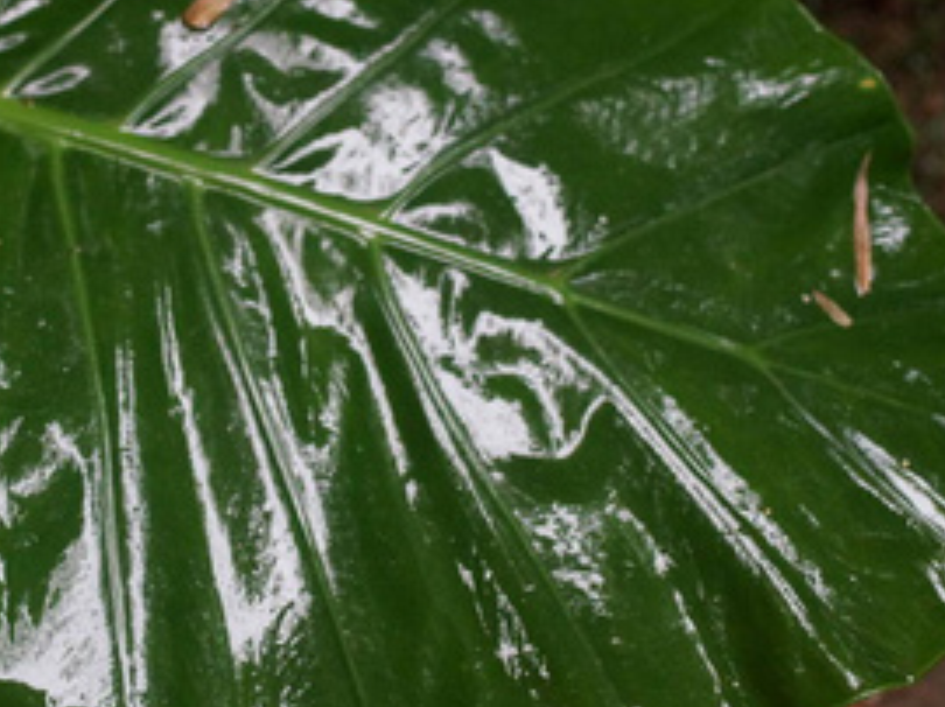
Question: How far from the camera would you say the surface at (x=320, y=512) is? (Unit: centimetres) Answer in JSON.
Answer: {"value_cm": 76.5}

Question: Find the depth of the small debris on leaf at (x=862, y=229). (Unit: centimetres) Answer in JSON.
Answer: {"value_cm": 77.5}

Question: I want to know how far the surface at (x=456, y=383) is from the camera. (Unit: centimetres) Answer in JSON.
Answer: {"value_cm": 77.3}

Question: At what distance from the camera does the surface at (x=894, y=593) appear? (Unit: centimetres) Answer in JSON.
Answer: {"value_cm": 74.0}

Question: What depth does the camera see the surface at (x=456, y=96) at? (Unit: centimetres) Answer in JSON.
Answer: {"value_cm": 80.5}

